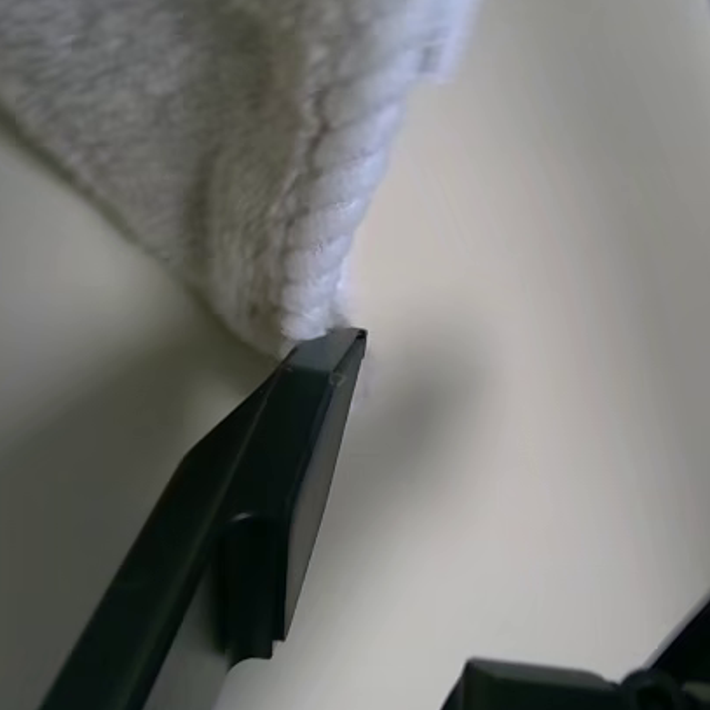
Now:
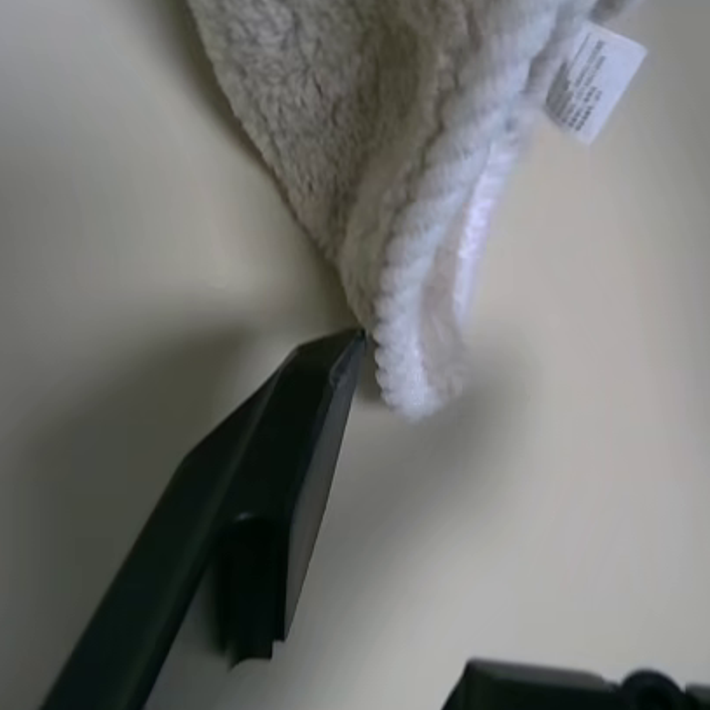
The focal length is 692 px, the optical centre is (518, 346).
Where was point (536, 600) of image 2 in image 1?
[403, 634]
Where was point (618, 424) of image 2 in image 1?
[496, 425]
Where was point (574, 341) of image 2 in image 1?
[439, 336]
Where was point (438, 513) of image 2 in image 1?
hidden
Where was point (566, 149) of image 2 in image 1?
[420, 116]
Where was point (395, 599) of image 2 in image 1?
hidden
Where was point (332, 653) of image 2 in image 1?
out of view
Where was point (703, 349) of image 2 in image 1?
[596, 332]
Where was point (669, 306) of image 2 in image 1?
[553, 287]
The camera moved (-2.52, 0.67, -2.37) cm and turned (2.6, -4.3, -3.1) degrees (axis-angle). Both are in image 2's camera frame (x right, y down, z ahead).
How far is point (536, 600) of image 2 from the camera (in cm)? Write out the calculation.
In image 1: (403, 634)
Lens distortion: small
Corrected for the turn = (403, 634) rotated by (-2.6, 4.3, 3.1) degrees = (438, 663)
Shift in x = 438 - 536 = -98 px
Pixels from centre = 438 - 518 = -80 px
Depth = (focal length · move right - pixels from centre · move ahead) / shift = (692 · (-2.52) - (-80) · (-2.37)) / (-98) = (-1743.84 - 189.6) / (-98) = -1933.44 / (-98) = 19.7 cm
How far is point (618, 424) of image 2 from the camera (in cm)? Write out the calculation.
In image 1: (496, 425)
Lens distortion: small
Corrected for the turn = (496, 425) rotated by (-2.6, 4.3, 3.1) degrees = (543, 457)
Shift in x = 543 - 618 = -75 px
Pixels from centre = 543 - 518 = 25 px
Depth = (focal length · move right - pixels from centre · move ahead) / shift = (692 · (-2.52) - 25 · (-2.37)) / (-75) = (-1743.84 - (-59.25)) / (-75) = -1684.59 / (-75) = 22.5 cm
